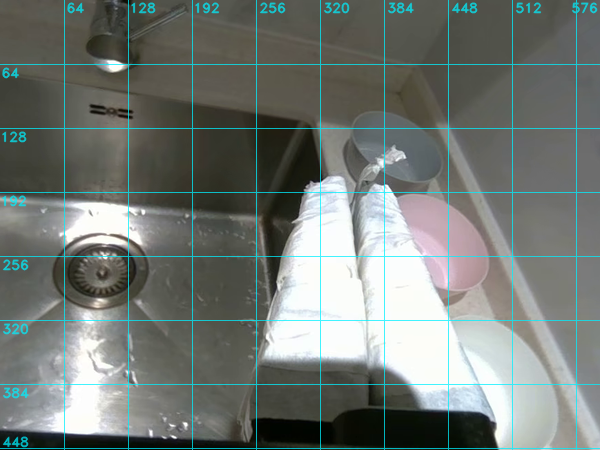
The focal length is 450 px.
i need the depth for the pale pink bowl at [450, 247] 47.7 cm
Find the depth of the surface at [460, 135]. 56.9 cm
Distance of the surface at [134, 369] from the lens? 53.8 cm
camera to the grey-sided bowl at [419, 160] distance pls 54.3 cm
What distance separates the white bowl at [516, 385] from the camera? 40.1 cm
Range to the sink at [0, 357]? 50.9 cm
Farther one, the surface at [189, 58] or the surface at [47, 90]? the surface at [189, 58]
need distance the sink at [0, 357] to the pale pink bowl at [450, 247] 52.1 cm
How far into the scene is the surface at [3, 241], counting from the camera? 58.4 cm
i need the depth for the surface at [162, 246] 65.4 cm
